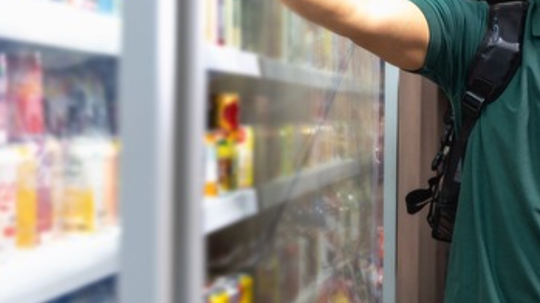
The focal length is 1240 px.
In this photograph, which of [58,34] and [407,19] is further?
[407,19]

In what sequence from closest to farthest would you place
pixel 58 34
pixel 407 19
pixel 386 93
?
pixel 58 34, pixel 407 19, pixel 386 93

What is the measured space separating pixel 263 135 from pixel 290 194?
193 mm

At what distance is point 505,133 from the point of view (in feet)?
7.46

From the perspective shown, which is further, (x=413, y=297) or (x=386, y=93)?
(x=413, y=297)

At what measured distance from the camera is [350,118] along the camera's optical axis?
8.21ft

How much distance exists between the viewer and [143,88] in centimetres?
99

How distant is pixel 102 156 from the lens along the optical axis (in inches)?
56.4

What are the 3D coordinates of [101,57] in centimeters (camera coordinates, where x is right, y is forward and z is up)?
(-19, 147, 11)

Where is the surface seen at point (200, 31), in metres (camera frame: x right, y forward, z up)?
(-0.06, 1.07, 0.10)

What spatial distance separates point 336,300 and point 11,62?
3.61ft

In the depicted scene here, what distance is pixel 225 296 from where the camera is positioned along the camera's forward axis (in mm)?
1446

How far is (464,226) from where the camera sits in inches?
92.1

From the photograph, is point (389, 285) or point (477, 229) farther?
point (389, 285)

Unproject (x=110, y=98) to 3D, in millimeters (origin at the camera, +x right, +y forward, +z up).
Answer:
(-164, 1306, 55)

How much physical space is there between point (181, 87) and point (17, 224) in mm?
388

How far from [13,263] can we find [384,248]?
2.16 m

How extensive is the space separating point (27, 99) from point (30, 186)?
12 centimetres

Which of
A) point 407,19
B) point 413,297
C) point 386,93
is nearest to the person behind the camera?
point 407,19

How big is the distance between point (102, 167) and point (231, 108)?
174mm

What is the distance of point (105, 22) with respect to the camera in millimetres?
1451

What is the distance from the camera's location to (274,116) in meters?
1.67

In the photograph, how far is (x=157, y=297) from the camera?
1.00 metres
